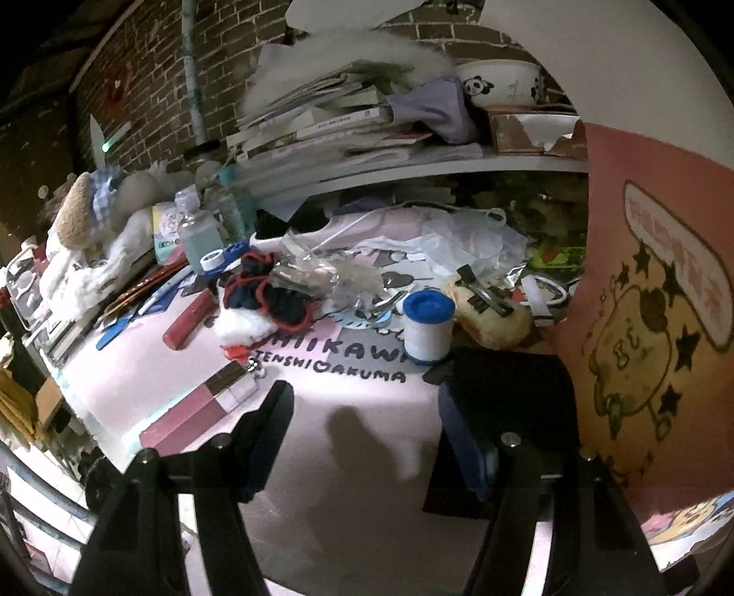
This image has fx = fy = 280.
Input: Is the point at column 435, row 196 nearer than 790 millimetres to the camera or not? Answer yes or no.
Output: Yes.
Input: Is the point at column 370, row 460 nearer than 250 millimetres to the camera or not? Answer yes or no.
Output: Yes.
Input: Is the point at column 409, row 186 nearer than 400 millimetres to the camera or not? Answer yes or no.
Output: Yes.
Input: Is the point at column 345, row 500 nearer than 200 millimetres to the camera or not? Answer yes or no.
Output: Yes.
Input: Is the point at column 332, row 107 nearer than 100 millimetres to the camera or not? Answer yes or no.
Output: No.
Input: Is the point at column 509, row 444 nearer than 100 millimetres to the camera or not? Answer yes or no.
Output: Yes.
